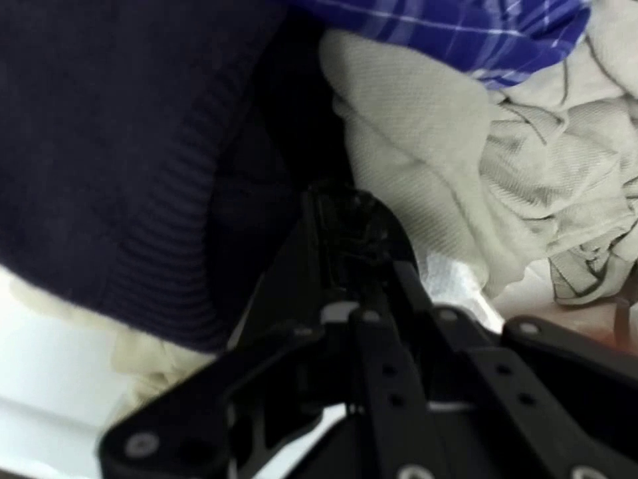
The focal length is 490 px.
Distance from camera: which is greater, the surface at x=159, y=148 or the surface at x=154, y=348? the surface at x=154, y=348
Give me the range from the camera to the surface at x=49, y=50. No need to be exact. 194 millimetres
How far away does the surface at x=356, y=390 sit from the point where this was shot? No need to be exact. 95 millimetres
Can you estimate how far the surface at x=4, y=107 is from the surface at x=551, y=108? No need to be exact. 369 millimetres
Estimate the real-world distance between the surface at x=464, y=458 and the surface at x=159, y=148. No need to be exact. 159 millimetres
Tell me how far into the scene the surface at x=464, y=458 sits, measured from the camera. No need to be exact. 85 millimetres
